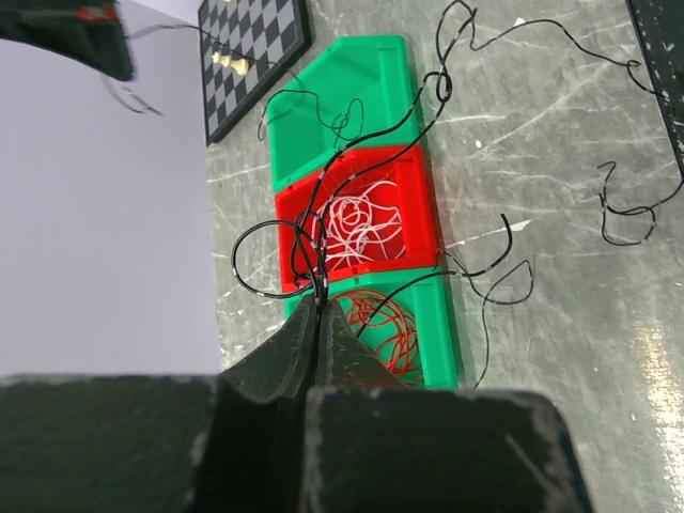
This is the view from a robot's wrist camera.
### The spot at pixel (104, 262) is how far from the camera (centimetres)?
68.4cm or so.

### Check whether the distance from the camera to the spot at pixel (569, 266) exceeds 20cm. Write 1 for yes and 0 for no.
1

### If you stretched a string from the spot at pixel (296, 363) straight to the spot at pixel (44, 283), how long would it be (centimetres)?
Roughly 69.2cm.

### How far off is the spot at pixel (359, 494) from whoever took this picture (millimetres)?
It's about 29mm away.

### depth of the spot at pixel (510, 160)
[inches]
It's 14.4in away.

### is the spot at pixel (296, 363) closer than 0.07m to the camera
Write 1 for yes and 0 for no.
0

